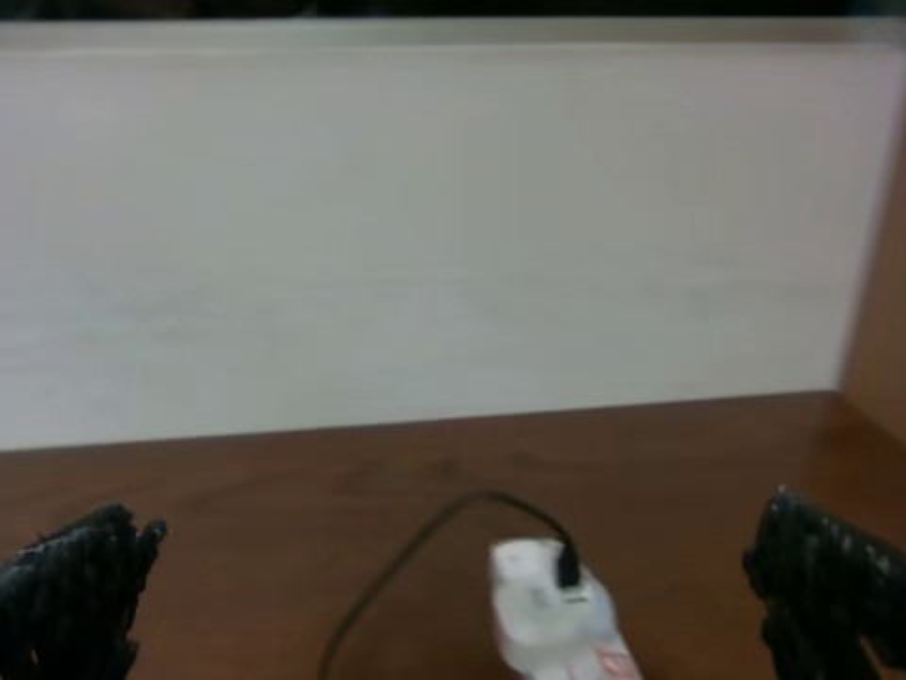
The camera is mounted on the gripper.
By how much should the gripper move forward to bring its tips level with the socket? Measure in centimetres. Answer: 18.9 cm
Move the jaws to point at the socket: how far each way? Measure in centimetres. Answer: right by 7.0 cm, then down by 22.8 cm
